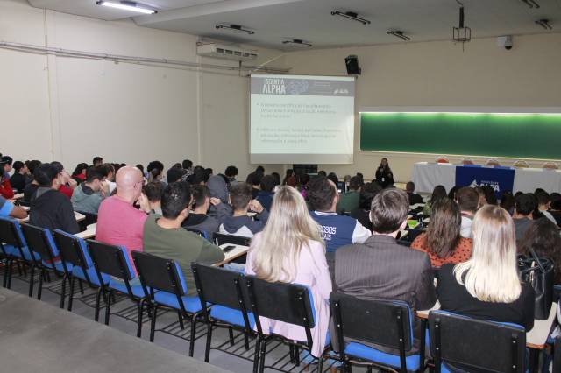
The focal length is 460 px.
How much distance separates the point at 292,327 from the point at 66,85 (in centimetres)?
744

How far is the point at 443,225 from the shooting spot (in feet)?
9.77

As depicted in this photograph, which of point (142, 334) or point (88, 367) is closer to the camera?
point (88, 367)

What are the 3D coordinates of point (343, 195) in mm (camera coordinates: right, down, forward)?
(810, 119, 5953)

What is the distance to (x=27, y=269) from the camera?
5234 mm

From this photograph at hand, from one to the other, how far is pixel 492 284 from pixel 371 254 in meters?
0.58

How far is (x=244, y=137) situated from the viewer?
12.3 metres

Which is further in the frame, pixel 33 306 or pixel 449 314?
pixel 33 306

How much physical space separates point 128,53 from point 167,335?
23.9 ft

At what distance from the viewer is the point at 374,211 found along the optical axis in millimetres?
2518

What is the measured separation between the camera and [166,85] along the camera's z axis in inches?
402

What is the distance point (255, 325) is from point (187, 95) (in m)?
8.64

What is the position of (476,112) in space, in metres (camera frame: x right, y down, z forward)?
(4.57, -1.73, 10.74)

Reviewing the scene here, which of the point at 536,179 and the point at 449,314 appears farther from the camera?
the point at 536,179

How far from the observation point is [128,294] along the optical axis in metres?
3.40

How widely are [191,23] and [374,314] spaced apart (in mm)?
8350

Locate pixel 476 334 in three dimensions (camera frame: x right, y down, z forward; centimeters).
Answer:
(88, 66, 207)

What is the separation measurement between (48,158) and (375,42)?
795 cm

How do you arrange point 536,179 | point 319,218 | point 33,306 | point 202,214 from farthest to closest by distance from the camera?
point 536,179
point 202,214
point 319,218
point 33,306

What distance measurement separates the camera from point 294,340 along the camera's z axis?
2.72 m

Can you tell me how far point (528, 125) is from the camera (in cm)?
1030

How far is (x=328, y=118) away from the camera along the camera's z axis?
11336 mm

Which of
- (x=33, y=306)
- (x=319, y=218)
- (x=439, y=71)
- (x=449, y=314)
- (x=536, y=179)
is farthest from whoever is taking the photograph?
(x=439, y=71)
